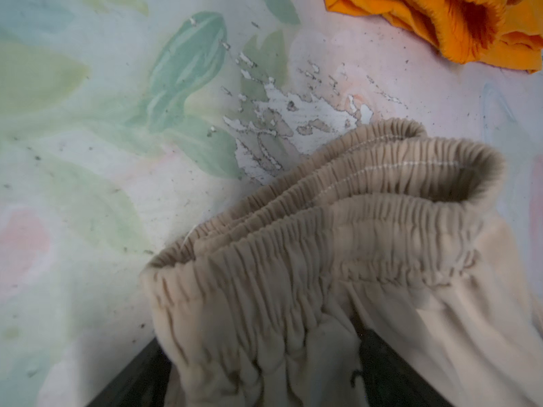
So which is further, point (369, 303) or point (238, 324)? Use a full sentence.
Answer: Measured from the camera, the farther of point (369, 303) and point (238, 324) is point (369, 303).
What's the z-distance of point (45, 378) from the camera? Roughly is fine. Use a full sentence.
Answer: The camera's distance to point (45, 378) comes out to 75 mm.
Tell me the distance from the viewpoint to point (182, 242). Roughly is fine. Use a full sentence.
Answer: From the look of it, point (182, 242) is 97 mm from the camera.
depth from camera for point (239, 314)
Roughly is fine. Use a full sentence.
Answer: The camera is separated from point (239, 314) by 81 mm.
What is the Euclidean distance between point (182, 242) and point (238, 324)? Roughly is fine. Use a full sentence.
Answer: Point (182, 242) and point (238, 324) are 40 mm apart.
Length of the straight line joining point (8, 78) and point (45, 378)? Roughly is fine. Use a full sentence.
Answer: Taking depth into account, point (8, 78) and point (45, 378) are 99 mm apart.
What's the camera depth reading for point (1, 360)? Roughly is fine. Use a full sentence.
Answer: The photo places point (1, 360) at a depth of 71 mm.
